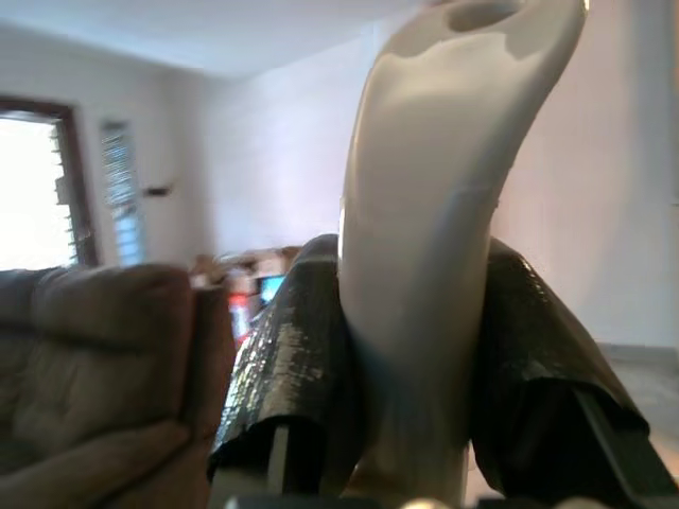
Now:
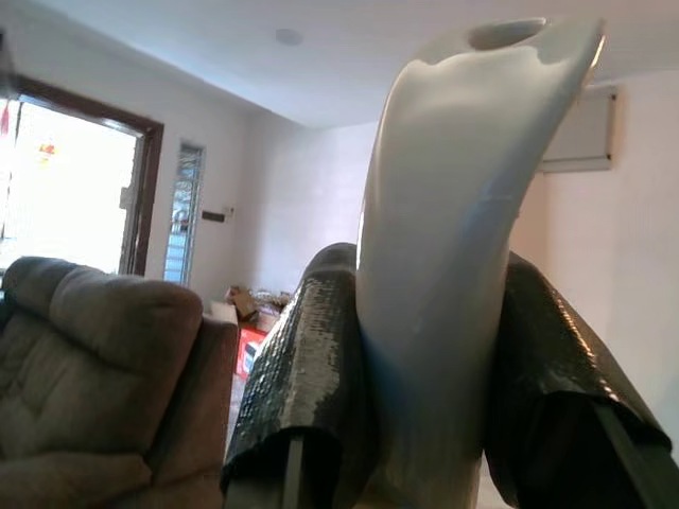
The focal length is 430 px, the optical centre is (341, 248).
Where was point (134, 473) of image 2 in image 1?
[173, 435]
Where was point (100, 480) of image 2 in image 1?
[146, 448]
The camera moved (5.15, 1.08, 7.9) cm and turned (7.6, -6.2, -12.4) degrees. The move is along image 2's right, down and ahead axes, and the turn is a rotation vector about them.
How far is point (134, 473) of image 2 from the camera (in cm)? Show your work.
Same point in image 1: (173, 435)
Lens distortion: small
Corrected for the turn = (173, 435) rotated by (-7.6, 6.2, 12.4) degrees = (173, 460)
Parallax in x = 173 - 134 = 39 px
Pixels from centre = 173 - 341 = -168 px
Depth = (focal length · move right - pixels from centre · move ahead) / parallax = (430 · 5.15 - (-168) · 7.9) / 39 = (2214.5 - (-1327.2)) / 39 = 3541.7 / 39 = 90.8 cm
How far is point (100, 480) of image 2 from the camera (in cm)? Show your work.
Same point in image 1: (146, 448)
Lens distortion: small
Corrected for the turn = (146, 448) rotated by (-7.6, 6.2, 12.4) degrees = (144, 466)
Parallax in x = 144 - 100 = 44 px
Pixels from centre = 144 - 341 = -197 px
Depth = (focal length · move right - pixels from centre · move ahead) / parallax = (430 · 5.15 - (-197) · 7.9) / 44 = (2214.5 - (-1556.3)) / 44 = 3770.8 / 44 = 85.7 cm
